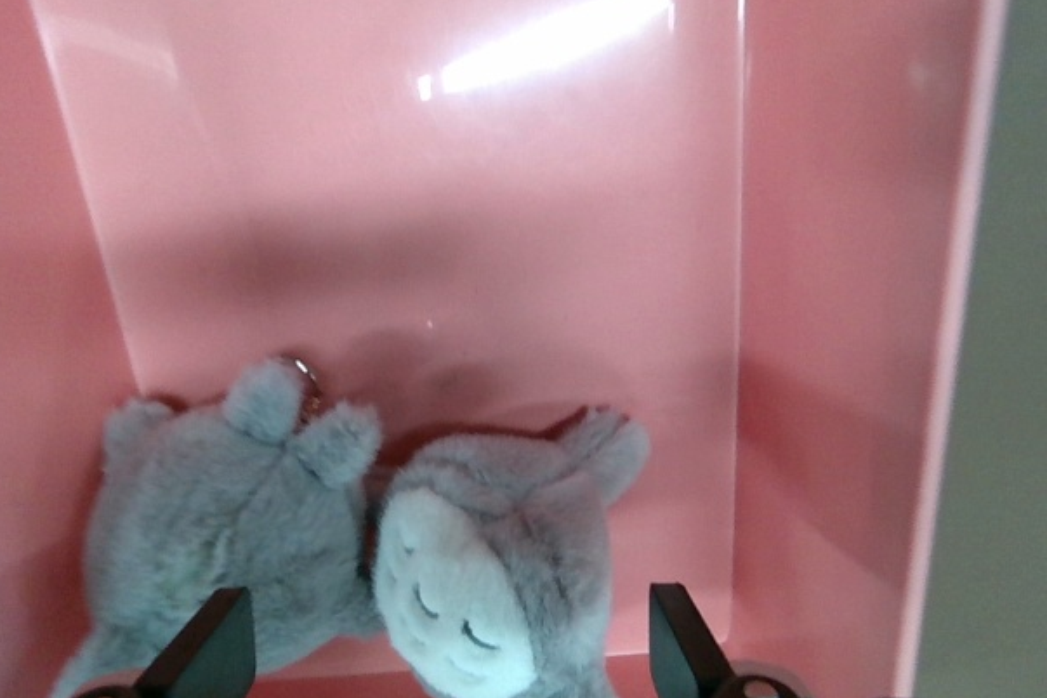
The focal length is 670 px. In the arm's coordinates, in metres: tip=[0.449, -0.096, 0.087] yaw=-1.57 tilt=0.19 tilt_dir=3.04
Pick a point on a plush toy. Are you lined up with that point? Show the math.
Plush toy: at (493, 558)
Where the gripper would land: (461, 508)
Offset right in the image: about 0.010 m
Offset up in the image: about -0.010 m
Image right, in the arm's axes = (cos(yaw), sin(yaw)) = (cos(-1.57), sin(-1.57)) = (0.001, -1.000)
Image up, in the arm's axes = (-sin(yaw), cos(yaw)) = (1.000, 0.001)
Move = offset right * image right + offset up * image up = 0.010 * (0.001, -1.000) + (-0.010) * (1.000, 0.001) = (-0.010, -0.010) m
Target = tip + move = (0.449, -0.096) + (-0.010, -0.010) = (0.439, -0.106) m
Distance to move = sqrt((-0.010)^2 + (-0.010)^2) = 0.014 m
Lined up (within 0.02 m)? 0.014 < 0.02, so yes
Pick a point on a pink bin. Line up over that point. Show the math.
Pink bin: at (655, 176)
Where the gripper would land: (461, 508)
Offset right in the image: about 0.064 m
Offset up in the image: about 0.094 m
Image right, in the arm's axes = (cos(yaw), sin(yaw)) = (cos(-1.57), sin(-1.57)) = (0.001, -1.000)
Image up, in the arm's axes = (-sin(yaw), cos(yaw)) = (1.000, 0.001)
Move = offset right * image right + offset up * image up = 0.064 * (0.001, -1.000) + 0.094 * (1.000, 0.001) = (0.094, -0.064) m
Target = tip + move = (0.449, -0.096) + (0.094, -0.064) = (0.543, -0.160) m
Distance to move = sqrt(0.094^2 + (-0.064)^2) = 0.114 m
Lined up before moving (within 0.02 m)? 0.114 >= 0.02, so no
